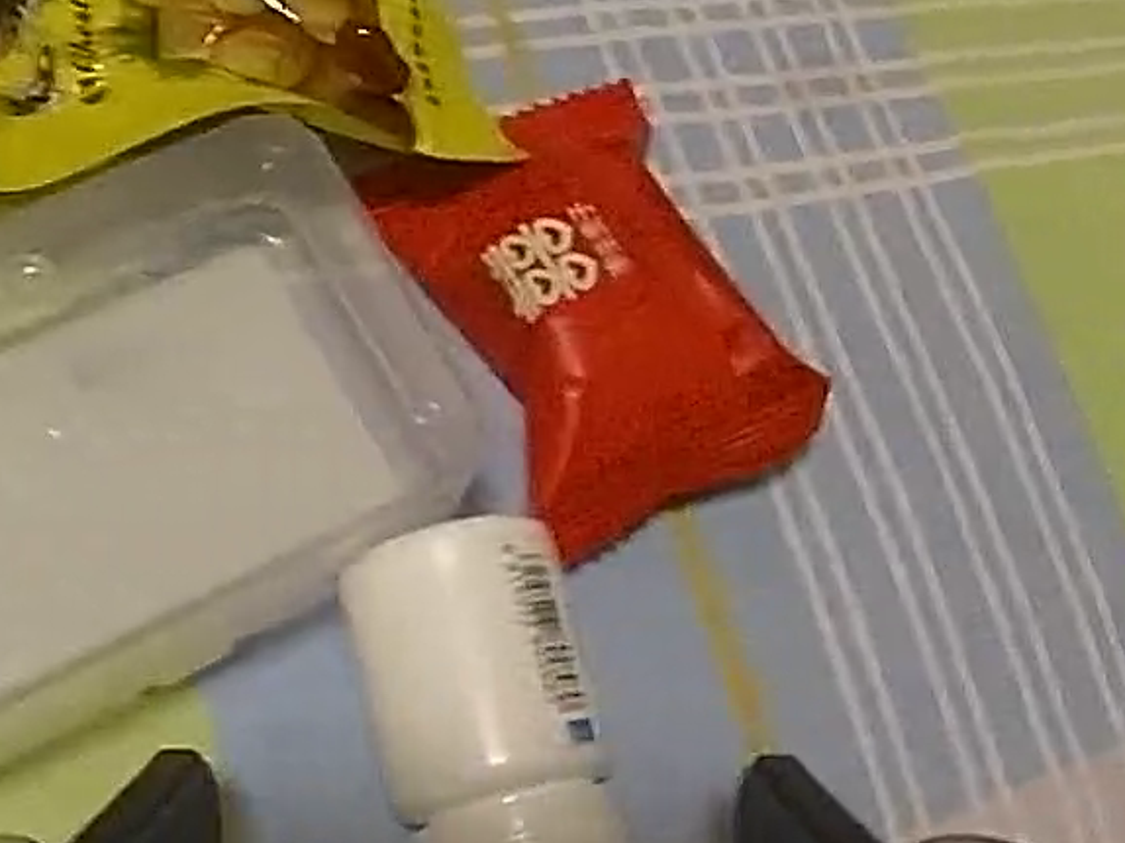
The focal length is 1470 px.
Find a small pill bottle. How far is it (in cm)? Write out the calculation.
Position in the image: (496, 736)
Edges: (374, 752), (590, 700)
Span in pixels = sqrt((590 - 374)^2 + (752 - 700)^2) = 222 px
Actual span ≈ 2.6 cm
Depth = focal length * actual span / span in pixels = 1470 * 2.6 / 222 = 17.2 cm
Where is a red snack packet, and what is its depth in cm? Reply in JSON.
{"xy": [594, 324], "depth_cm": 19.1}
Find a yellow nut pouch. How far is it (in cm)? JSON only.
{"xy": [173, 30], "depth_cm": 20.3}
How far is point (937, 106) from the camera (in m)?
0.25
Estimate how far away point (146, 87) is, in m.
0.20
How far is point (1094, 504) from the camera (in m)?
0.22
